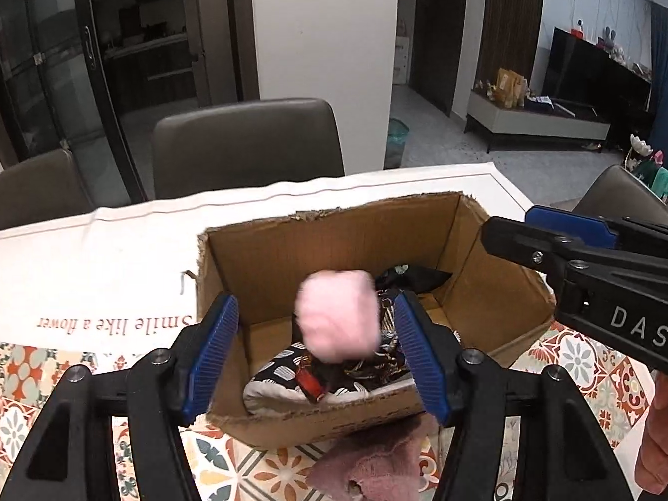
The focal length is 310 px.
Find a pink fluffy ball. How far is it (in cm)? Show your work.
Position in the image: (337, 306)
Edge pixels: (297, 321), (378, 311)
Span in the image = sqrt((378 - 297)**2 + (321 - 311)**2) = 82 px
Physical span ~ 6.5 cm
Depth = focal length * physical span / span in the image = 310 * 6.5 / 82 = 24.6 cm
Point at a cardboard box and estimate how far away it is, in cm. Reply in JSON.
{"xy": [500, 306], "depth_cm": 22.3}
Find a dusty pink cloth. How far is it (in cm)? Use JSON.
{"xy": [370, 470], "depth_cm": 17.0}
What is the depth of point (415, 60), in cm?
298.3
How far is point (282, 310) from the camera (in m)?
0.312
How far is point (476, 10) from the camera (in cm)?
180.1
